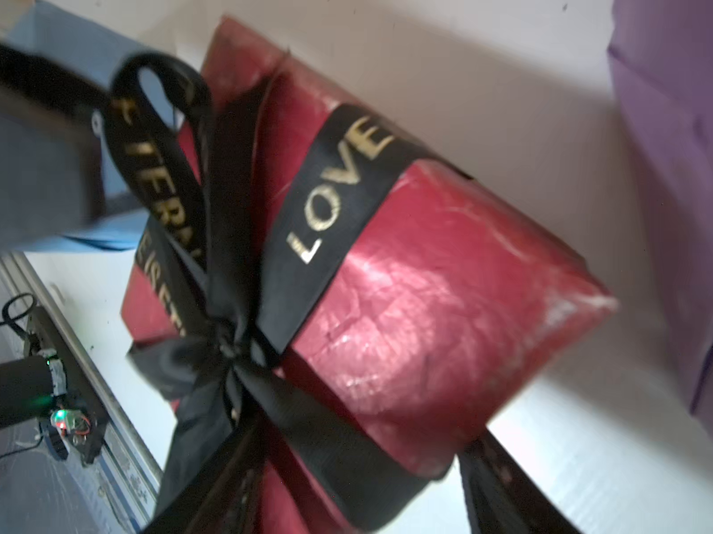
Depth to the dark red box @ x=431, y=300, please.
6.9 cm
How far do you reckon the dark red box @ x=431, y=300 is from the spot at pixel x=710, y=163?
10.9 cm
distance from camera to the spot at pixel x=265, y=228?
8.8 cm
does the spot at pixel x=526, y=426 sit closer to the lens than the spot at pixel x=656, y=325 does
Write 1 for yes and 0 for no.
0
Give me the range from the camera to the spot at pixel x=506, y=268.
6.2 cm
The spot at pixel x=265, y=228 is how far from the spot at pixel x=641, y=334?
13.9 cm
How far does the spot at pixel x=661, y=290 lie from the point of view of this shot?
10.8 cm
20 cm: is the spot at pixel x=710, y=163 farther than that from the camera? Write 1 for yes and 0 for no.
0
